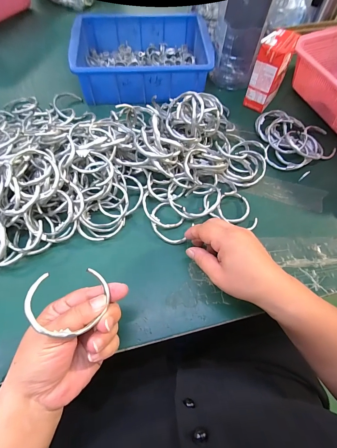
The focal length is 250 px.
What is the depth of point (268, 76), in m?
0.418
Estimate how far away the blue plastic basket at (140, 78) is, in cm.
48.5
